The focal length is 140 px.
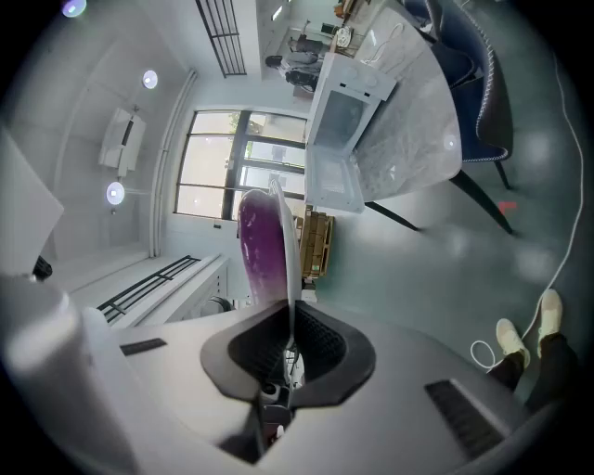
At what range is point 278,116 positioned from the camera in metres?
3.378

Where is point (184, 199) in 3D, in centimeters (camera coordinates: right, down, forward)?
(-328.3, -104.0, 341.0)

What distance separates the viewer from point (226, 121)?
3.207 metres

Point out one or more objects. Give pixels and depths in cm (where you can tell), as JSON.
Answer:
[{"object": "plate", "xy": [286, 243]}, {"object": "eggplant", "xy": [261, 243], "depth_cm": 11.2}]

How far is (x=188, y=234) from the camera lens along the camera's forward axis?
341.4 centimetres

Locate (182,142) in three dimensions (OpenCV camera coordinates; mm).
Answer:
(-3359, -2748, 2998)

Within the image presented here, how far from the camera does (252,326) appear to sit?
68 millimetres

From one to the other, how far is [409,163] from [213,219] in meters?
4.095

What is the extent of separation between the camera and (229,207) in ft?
11.872

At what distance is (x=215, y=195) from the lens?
11.555 feet

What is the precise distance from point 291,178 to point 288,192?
0.408 m

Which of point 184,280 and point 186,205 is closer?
point 184,280

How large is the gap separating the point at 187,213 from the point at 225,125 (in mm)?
2823

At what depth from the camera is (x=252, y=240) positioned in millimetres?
113

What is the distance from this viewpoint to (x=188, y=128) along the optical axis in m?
2.997

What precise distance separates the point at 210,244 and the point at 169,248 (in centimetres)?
144.9

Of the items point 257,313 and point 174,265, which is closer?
point 257,313

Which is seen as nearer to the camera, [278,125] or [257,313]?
[257,313]
